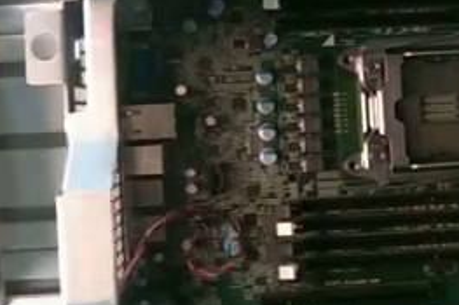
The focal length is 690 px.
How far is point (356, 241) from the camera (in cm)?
36.1
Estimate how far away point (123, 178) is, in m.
0.323
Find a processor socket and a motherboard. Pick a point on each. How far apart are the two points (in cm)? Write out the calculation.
Processor socket: pixel (442, 94), depth ≈ 36.4 cm
Motherboard: pixel (379, 133), depth ≈ 35.9 cm
Difference in the image plane ≈ 4.0 cm
Depth difference = 36.4 - 35.9 = 0.5 cm
Distance = √(difference in the image plane² + depth difference²) = √(4.0² + 0.5²) = 4.0 cm
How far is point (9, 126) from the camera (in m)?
0.378
